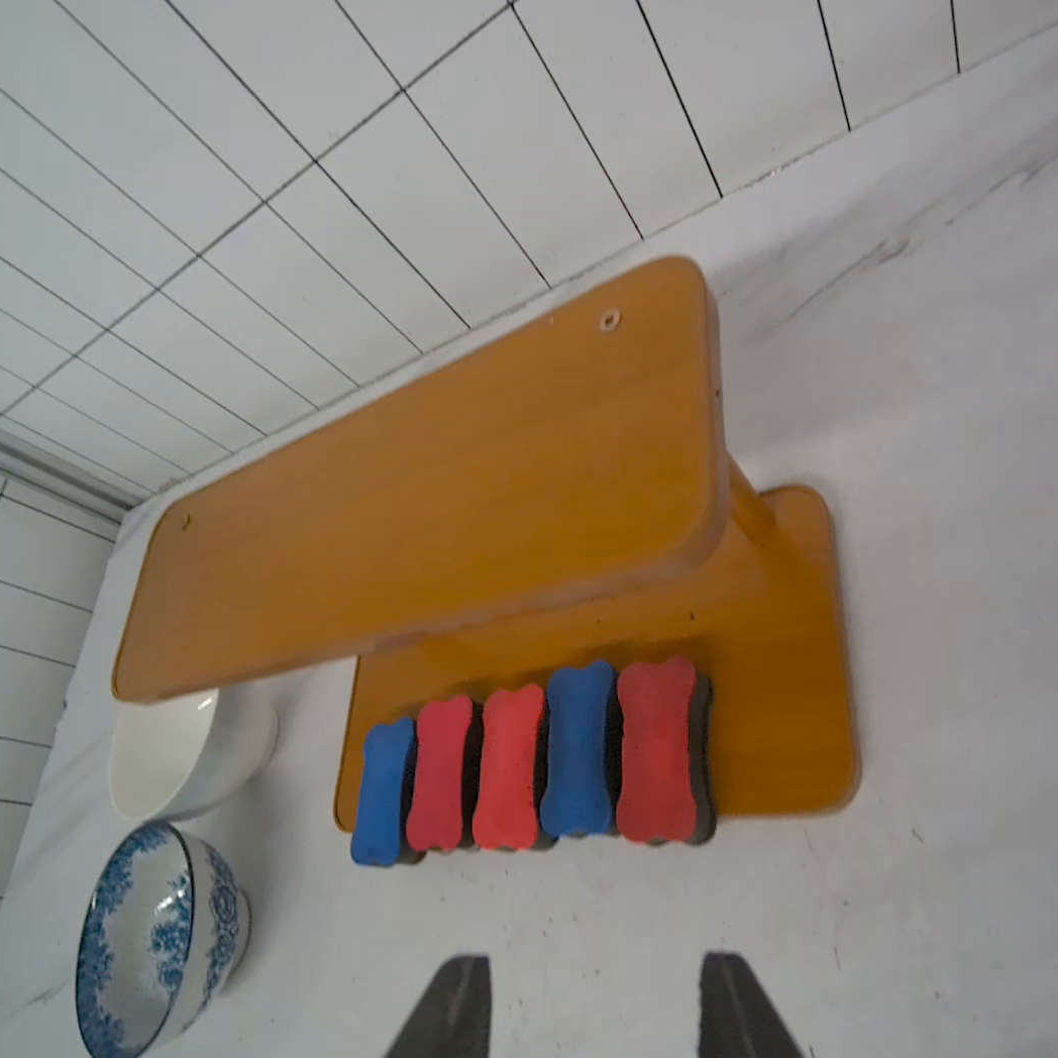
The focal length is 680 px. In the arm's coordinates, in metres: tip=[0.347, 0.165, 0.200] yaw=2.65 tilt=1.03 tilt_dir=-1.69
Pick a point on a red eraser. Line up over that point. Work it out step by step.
Red eraser: at (513, 713)
Spot straight below the gripper: (867, 982)
Error right in the picture ≈ -0.139 m
Error up in the picture ≈ 0.105 m
Picture right, in the arm's axes = (cos(yaw), sin(yaw)) = (cos(2.65), sin(2.65)) = (-0.882, 0.472)
Picture up, in the arm's axes = (-sin(yaw), cos(yaw)) = (-0.472, -0.882)
Move = error right × picture right + error up × picture up = -0.139 × (-0.882, 0.472) + 0.105 × (-0.472, -0.882) = (0.073, -0.158) m
Target = tip + move = (0.347, 0.165) + (0.073, -0.158) = (0.420, 0.007) m
Distance to move = √(0.073² + (-0.158)²) = 0.174 m
Lined up before the move (within 0.02 m)? 0.174 ≥ 0.02, so no
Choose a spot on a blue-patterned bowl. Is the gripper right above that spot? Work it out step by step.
Blue-patterned bowl: at (164, 940)
Spot straight below the gripper: (867, 982)
Error right in the picture ≈ -0.406 m
Error up in the picture ≈ 0.015 m
Picture right, in the arm's axes = (cos(yaw), sin(yaw)) = (cos(2.65), sin(2.65)) = (-0.882, 0.472)
Picture up, in the arm's axes = (-sin(yaw), cos(yaw)) = (-0.472, -0.882)
Move = error right × picture right + error up × picture up = -0.406 × (-0.882, 0.472) + 0.015 × (-0.472, -0.882) = (0.351, -0.205) m
Target = tip + move = (0.347, 0.165) + (0.351, -0.205) = (0.698, -0.040) m
Distance to move = √(0.351² + (-0.205)²) = 0.406 m
Lined up (within 0.02 m)? 0.406 ≥ 0.02, so no
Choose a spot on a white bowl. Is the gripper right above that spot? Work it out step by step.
White bowl: at (204, 767)
Spot straight below the gripper: (867, 982)
Error right in the picture ≈ -0.354 m
Error up in the picture ≈ 0.102 m
Picture right, in the arm's axes = (cos(yaw), sin(yaw)) = (cos(2.65), sin(2.65)) = (-0.882, 0.472)
Picture up, in the arm's axes = (-sin(yaw), cos(yaw)) = (-0.472, -0.882)
Move = error right × picture right + error up × picture up = -0.354 × (-0.882, 0.472) + 0.102 × (-0.472, -0.882) = (0.264, -0.257) m
Target = tip + move = (0.347, 0.165) + (0.264, -0.257) = (0.611, -0.092) m
Distance to move = √(0.264² + (-0.257)²) = 0.368 m
Lined up (within 0.02 m)? 0.368 ≥ 0.02, so no
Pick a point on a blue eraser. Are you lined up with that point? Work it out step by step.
Blue eraser: at (580, 797)
Spot straight below the gripper: (867, 982)
Error right in the picture ≈ -0.101 m
Error up in the picture ≈ 0.064 m
Picture right, in the arm's axes = (cos(yaw), sin(yaw)) = (cos(2.65), sin(2.65)) = (-0.882, 0.472)
Picture up, in the arm's axes = (-sin(yaw), cos(yaw)) = (-0.472, -0.882)
Move = error right × picture right + error up × picture up = -0.101 × (-0.882, 0.472) + 0.064 × (-0.472, -0.882) = (0.059, -0.104) m
Target = tip + move = (0.347, 0.165) + (0.059, -0.104) = (0.406, 0.061) m
Distance to move = √(0.059² + (-0.104)²) = 0.120 m
Lined up (within 0.02 m)? 0.120 ≥ 0.02, so no
